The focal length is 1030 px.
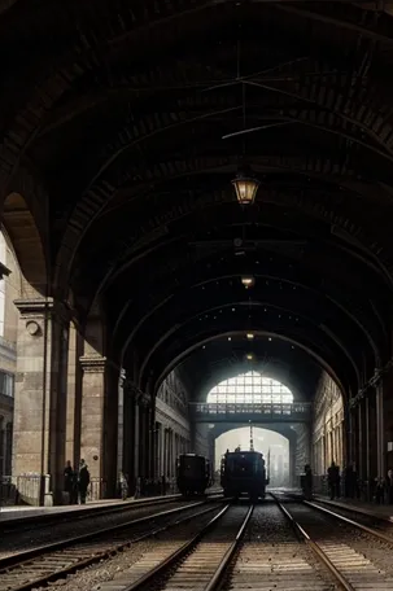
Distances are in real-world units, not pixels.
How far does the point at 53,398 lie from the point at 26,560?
1361 centimetres

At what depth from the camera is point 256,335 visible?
166ft

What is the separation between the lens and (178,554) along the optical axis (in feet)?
45.3

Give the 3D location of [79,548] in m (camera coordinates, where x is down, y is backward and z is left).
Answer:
(3.57, -14.69, 1.65)

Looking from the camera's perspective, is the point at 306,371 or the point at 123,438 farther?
the point at 306,371

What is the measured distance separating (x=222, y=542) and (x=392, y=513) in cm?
845

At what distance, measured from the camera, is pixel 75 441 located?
96.6 feet

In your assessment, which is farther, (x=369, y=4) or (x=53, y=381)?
(x=53, y=381)

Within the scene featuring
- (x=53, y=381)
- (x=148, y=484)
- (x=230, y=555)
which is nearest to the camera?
(x=230, y=555)

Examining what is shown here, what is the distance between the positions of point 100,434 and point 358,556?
21.7 metres

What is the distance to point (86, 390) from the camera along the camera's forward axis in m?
35.6

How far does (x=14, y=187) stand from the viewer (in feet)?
74.3

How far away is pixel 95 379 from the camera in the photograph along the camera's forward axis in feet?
117

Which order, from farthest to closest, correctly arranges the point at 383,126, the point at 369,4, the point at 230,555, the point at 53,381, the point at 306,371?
the point at 306,371 → the point at 53,381 → the point at 383,126 → the point at 369,4 → the point at 230,555

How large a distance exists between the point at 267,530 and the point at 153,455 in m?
32.0

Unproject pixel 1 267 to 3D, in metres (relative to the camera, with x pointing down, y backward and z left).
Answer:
(-0.57, -21.13, 3.99)

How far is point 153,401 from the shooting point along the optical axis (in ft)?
170

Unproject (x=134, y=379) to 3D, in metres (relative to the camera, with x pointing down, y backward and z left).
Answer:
(3.61, -44.76, 2.69)

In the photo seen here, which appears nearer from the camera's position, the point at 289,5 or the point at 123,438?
the point at 289,5

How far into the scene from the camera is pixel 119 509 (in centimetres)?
2905

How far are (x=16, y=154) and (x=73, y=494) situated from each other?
11.4 m

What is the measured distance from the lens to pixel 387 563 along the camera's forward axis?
13.0m

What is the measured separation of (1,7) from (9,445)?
33.5 meters
